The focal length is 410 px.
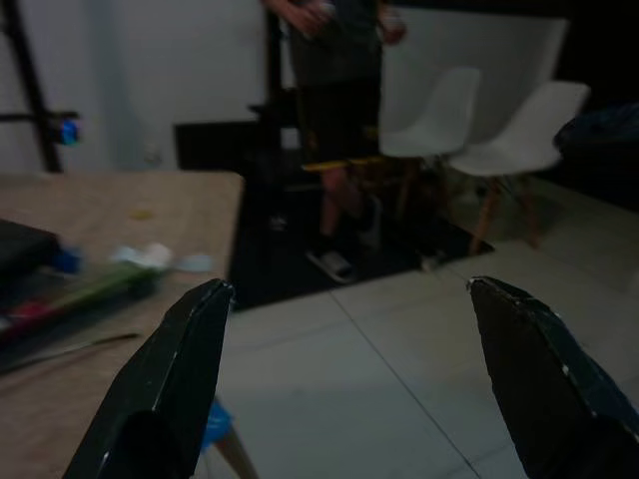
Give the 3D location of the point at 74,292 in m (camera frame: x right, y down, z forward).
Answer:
(-0.183, 0.040, 0.303)

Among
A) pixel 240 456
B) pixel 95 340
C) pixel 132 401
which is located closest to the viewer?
pixel 132 401

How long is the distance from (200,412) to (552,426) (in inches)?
2.58

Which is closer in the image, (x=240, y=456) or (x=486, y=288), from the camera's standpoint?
(x=486, y=288)

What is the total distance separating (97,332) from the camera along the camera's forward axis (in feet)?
0.961

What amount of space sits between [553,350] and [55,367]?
0.299m

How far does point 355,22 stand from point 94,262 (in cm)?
115.9

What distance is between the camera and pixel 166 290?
33.6cm

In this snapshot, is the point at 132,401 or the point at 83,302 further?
the point at 83,302

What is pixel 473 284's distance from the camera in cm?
11.6

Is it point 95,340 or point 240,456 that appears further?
point 240,456

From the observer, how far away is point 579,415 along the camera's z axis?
2.64 inches

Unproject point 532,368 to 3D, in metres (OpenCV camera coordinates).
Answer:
(0.042, 0.026, 0.080)

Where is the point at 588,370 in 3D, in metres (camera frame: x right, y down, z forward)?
(0.045, 0.022, 0.068)

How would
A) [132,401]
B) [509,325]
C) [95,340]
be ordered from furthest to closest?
[95,340] → [509,325] → [132,401]

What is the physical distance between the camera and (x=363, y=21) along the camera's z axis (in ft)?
4.129

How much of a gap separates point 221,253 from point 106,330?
0.396ft

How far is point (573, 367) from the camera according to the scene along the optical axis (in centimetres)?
6.8

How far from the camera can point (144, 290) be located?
33.5 centimetres

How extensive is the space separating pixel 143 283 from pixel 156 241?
7.0cm

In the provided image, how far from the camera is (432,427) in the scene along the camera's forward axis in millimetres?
943

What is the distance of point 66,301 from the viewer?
294mm
